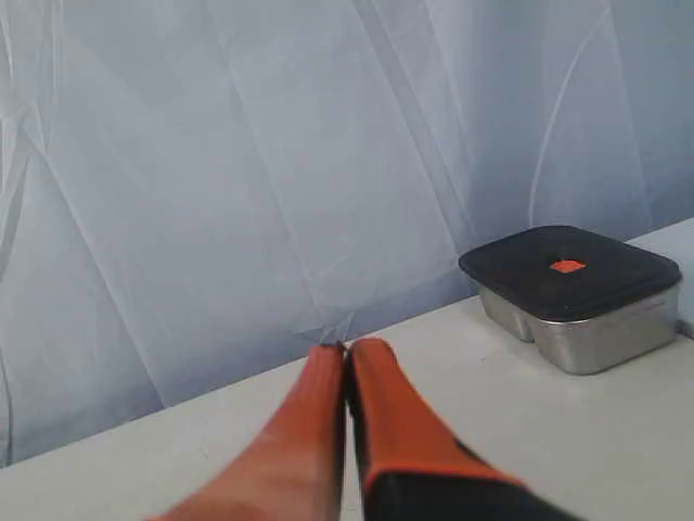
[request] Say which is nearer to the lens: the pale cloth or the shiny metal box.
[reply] the shiny metal box
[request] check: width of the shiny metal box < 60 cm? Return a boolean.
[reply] true
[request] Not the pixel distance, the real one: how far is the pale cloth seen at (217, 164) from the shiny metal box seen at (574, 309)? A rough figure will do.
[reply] around 45 cm
